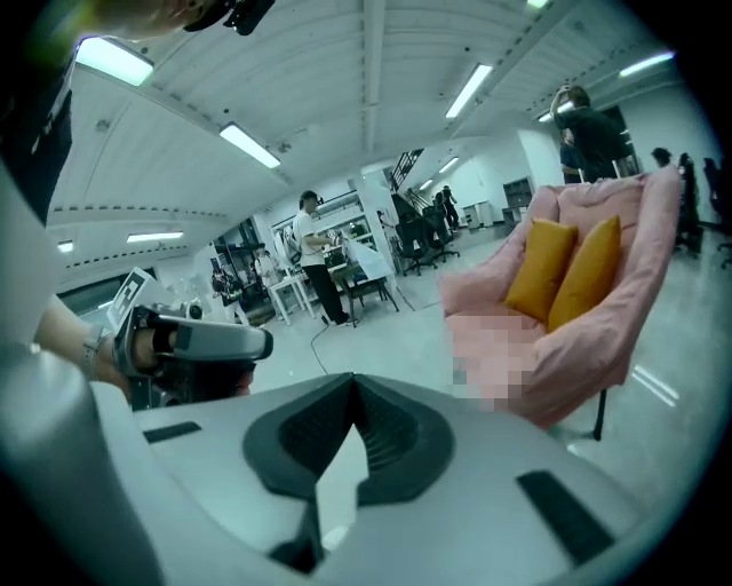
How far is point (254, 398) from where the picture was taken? 0.2 feet
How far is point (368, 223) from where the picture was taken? 10.9 feet
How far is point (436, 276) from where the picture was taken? 8.9 feet
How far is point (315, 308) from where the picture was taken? 11.3 feet
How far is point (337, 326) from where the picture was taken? 7.3 feet
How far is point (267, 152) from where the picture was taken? 5.9 feet
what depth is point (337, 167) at 10.7 feet
